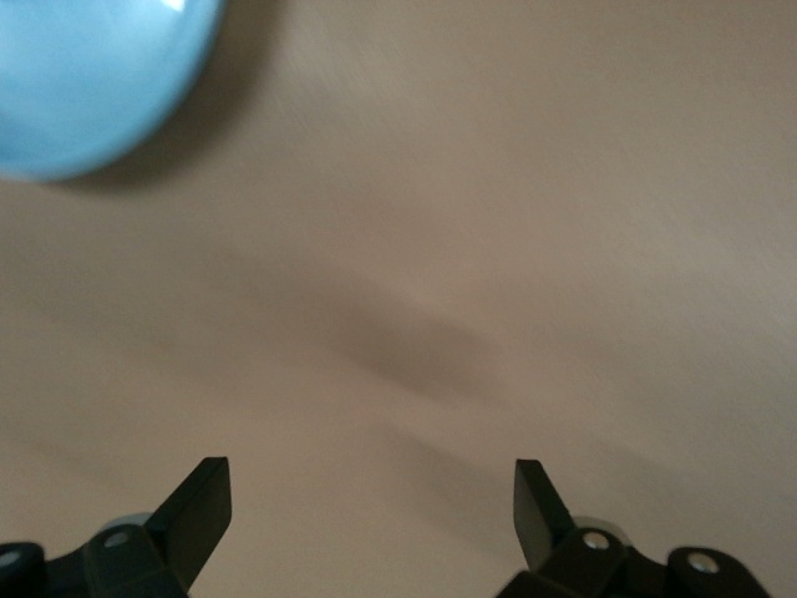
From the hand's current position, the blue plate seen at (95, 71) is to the left.
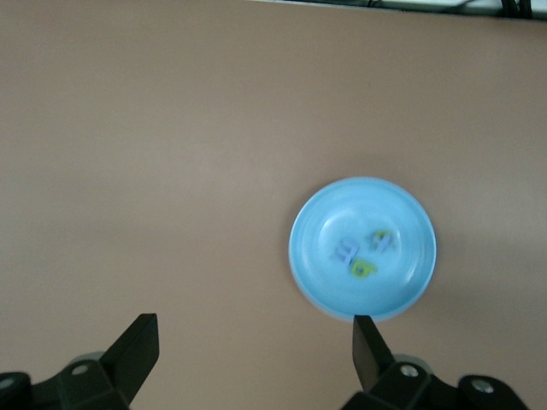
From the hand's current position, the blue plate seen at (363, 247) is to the right.
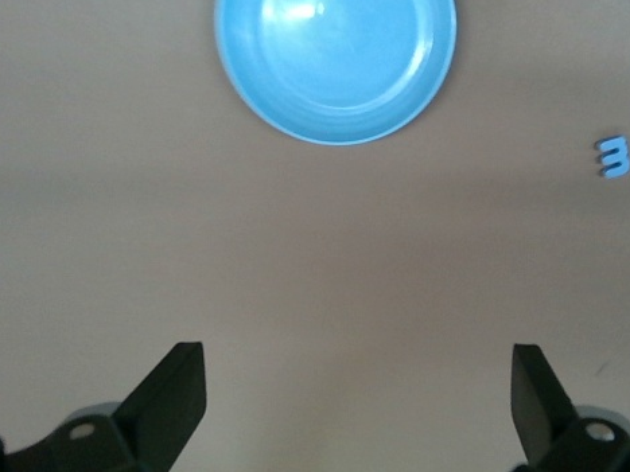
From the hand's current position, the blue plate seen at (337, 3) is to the left.
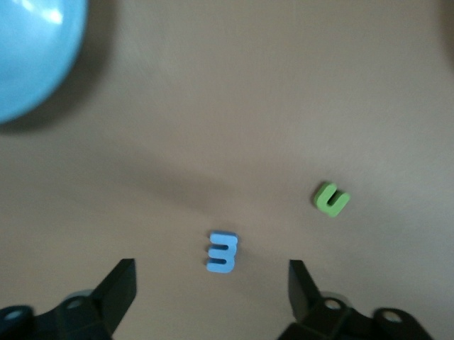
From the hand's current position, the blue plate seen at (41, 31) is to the left.
